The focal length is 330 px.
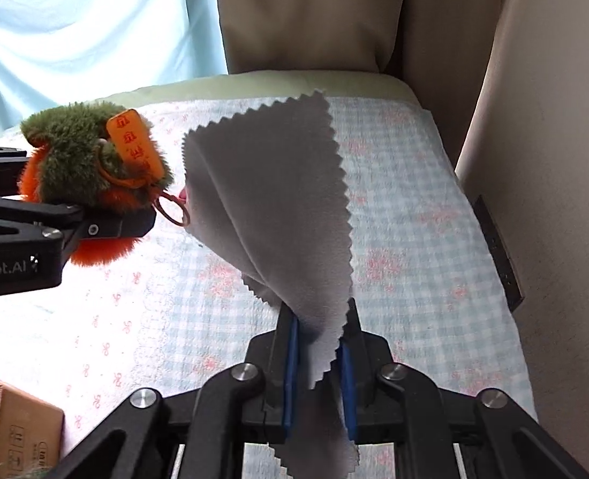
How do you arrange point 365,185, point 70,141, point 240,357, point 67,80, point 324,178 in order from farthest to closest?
point 67,80
point 365,185
point 240,357
point 70,141
point 324,178

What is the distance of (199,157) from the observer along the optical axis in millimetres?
101

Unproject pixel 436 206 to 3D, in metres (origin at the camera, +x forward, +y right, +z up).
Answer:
(0.384, 0.177, 0.041)

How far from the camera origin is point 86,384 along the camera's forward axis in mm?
286

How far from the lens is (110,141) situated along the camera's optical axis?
0.403 ft

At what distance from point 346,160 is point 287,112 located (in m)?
0.37

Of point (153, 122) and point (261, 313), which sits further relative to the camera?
point (153, 122)

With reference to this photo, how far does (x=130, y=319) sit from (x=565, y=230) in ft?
1.94

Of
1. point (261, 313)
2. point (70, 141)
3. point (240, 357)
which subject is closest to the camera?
point (70, 141)

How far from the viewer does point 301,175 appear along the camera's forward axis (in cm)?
8.8

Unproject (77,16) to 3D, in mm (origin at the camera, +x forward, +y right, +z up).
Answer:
(640, -660, 643)

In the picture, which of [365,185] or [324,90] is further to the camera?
[324,90]

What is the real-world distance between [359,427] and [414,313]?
0.27m

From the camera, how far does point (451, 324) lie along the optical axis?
294 millimetres

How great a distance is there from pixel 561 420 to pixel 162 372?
0.55 metres

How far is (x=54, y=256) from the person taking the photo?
0.08 metres

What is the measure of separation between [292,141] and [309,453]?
0.10 meters

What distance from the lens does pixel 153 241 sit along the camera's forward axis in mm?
391

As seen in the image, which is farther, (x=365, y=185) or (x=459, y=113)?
(x=459, y=113)

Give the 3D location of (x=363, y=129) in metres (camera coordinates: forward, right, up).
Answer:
(0.483, 0.106, 0.170)

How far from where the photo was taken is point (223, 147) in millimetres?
95

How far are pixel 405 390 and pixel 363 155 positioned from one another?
42.0 centimetres

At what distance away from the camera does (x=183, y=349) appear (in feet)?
1.01
